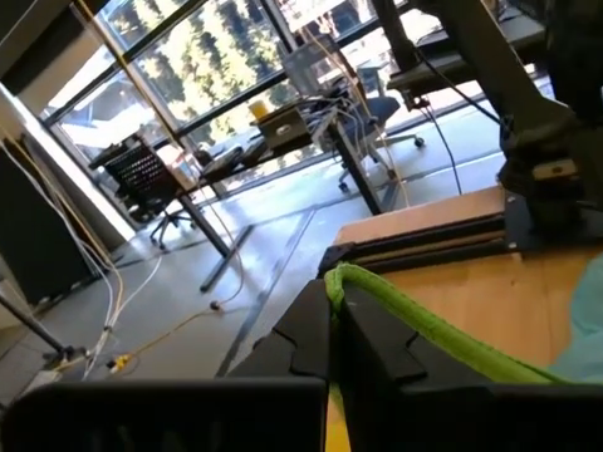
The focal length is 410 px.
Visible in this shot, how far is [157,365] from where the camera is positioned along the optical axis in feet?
8.761

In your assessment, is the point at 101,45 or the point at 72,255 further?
the point at 72,255

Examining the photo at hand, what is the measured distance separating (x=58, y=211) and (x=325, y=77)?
3.483 metres

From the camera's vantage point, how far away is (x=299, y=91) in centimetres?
329.4

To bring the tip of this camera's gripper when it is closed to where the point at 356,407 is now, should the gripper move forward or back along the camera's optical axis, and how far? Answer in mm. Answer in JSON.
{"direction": "back", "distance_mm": 26}

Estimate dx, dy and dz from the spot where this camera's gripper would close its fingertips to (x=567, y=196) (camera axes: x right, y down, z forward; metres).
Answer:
(0.183, -0.041, 0.184)

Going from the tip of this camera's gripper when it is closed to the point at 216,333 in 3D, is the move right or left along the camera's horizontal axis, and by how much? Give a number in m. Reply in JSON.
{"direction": "left", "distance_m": 0.557}

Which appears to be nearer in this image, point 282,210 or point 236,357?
point 236,357

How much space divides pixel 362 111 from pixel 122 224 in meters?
3.808

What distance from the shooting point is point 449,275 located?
59.5cm

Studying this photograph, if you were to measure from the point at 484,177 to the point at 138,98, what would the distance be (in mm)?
3514

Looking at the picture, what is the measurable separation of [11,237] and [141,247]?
54.31 inches

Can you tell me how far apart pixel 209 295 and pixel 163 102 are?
2230 mm

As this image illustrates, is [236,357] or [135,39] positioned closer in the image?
[236,357]

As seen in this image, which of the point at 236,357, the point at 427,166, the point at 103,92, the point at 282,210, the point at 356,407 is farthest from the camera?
the point at 103,92

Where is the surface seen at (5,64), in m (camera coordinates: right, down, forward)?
(-3.175, -1.731, 4.306)

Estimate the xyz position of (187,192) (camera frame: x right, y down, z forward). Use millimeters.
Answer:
(-687, -200, 2452)

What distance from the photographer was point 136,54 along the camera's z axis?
155.74 inches

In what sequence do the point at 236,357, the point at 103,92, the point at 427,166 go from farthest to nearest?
1. the point at 103,92
2. the point at 427,166
3. the point at 236,357

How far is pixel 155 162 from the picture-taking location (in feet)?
7.735

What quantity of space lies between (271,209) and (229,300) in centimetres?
120.8

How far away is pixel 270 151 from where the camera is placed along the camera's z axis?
207.4 centimetres

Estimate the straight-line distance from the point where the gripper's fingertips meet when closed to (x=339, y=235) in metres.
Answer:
0.730

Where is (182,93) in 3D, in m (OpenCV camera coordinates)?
(-1.184, -1.319, 4.041)

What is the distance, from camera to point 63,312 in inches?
183.50

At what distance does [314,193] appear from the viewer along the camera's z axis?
140.64 inches

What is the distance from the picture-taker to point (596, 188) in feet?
0.768
